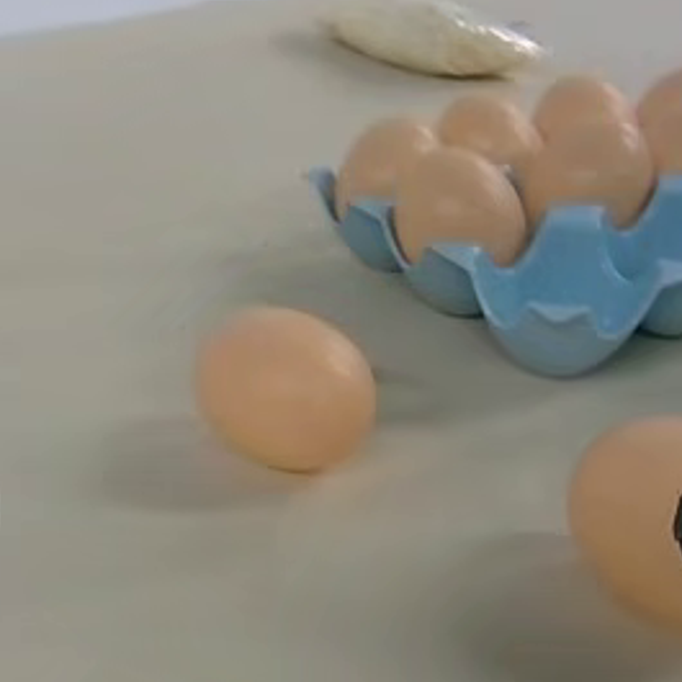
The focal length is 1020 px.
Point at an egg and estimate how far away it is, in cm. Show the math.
Location: (459, 196)
Edges: (397, 203), (521, 207)
Size in the image = sqrt((521 - 397)^2 + (207 - 203)^2) = 124 px
Physical size ≈ 3.8 cm
Distance = focal length * physical size / size in the image = 1020 * 3.8 / 124 = 31.3 cm
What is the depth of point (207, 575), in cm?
22.1
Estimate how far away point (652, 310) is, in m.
0.290
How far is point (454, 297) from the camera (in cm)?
31.4
